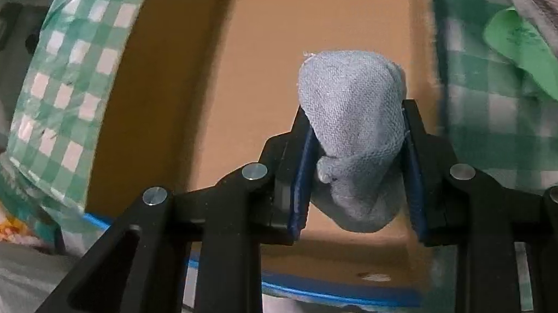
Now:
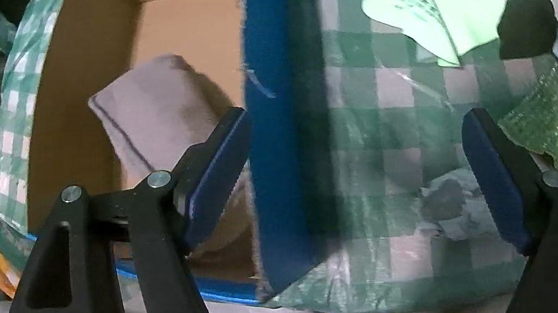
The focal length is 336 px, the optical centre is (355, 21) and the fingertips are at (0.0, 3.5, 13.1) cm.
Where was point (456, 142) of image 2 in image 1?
[543, 170]
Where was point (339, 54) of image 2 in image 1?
[462, 74]
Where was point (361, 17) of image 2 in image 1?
[481, 44]
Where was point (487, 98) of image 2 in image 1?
out of view
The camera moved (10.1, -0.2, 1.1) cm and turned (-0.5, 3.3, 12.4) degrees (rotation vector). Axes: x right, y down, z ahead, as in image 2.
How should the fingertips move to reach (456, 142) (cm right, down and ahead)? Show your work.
Match in image 1: (543, 170)
Lens distortion: too large to triangulate
Depth by eye ≈ 25.1 cm
Right of the camera ≈ 8.2 cm
Down from the camera ≈ 9.9 cm
Offset = (right, down, depth) - fingertips = (8.2, 9.9, 25.1) - (0.0, 3.5, 13.1) = (8.2, 6.4, 12.0) cm
Between the fingers? no
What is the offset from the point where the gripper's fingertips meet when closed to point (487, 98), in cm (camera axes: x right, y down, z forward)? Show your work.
Match in image 1: out of view, so can't triangulate
Depth by eye ≈ 27.0 cm
Right of the camera ≈ 11.4 cm
Down from the camera ≈ 6.8 cm
Offset = (right, down, depth) - fingertips = (11.4, 6.8, 27.0) - (0.0, 3.5, 13.1) = (11.4, 3.3, 13.9) cm
Between the fingers? no
